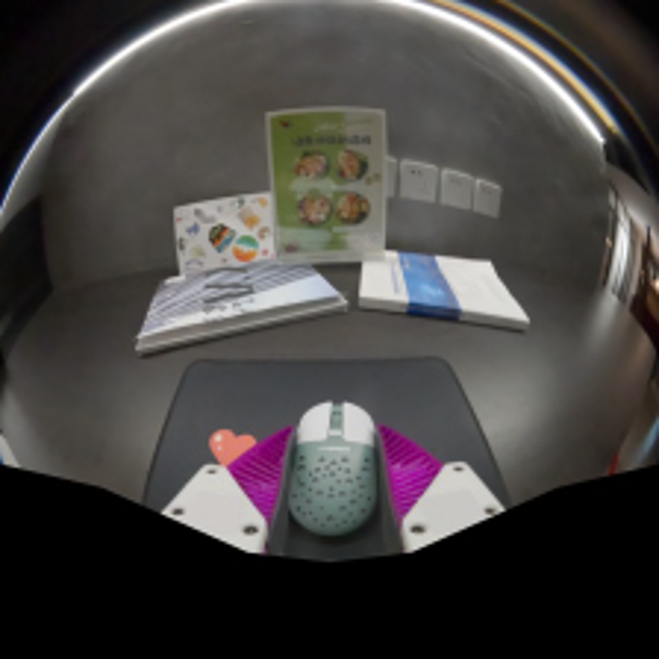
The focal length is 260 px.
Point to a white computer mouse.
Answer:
[330,472]

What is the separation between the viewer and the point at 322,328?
33.6cm

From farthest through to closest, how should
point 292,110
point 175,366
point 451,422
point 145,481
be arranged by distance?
point 292,110 → point 175,366 → point 451,422 → point 145,481

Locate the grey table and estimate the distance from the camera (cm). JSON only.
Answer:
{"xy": [119, 398], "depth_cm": 20.7}

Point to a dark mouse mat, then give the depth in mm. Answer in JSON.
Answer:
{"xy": [295, 389], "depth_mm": 242}

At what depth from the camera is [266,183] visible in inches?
17.87

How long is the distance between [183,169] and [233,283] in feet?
1.01

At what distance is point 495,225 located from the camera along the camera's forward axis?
0.54 m

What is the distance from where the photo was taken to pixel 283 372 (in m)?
0.26

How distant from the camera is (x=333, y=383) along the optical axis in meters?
0.25

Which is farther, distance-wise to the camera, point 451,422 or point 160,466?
point 451,422

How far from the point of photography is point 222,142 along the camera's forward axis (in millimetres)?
387

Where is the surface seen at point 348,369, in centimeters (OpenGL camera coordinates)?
(2.0, -4.2, -26.8)

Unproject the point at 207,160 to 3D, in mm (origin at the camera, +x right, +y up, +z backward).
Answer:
(-256, 351, -403)

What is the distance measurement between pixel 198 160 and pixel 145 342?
0.40m

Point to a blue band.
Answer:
[442, 286]

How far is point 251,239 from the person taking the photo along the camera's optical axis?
48.6 cm

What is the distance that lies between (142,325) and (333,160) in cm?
42.3

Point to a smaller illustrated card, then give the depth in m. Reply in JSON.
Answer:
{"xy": [225, 236], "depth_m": 0.466}

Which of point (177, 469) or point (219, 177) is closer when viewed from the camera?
point (177, 469)

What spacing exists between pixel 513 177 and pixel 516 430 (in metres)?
0.65

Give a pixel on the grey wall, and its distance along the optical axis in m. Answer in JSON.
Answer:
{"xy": [148, 148], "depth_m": 0.345}

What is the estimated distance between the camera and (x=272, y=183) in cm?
39.8
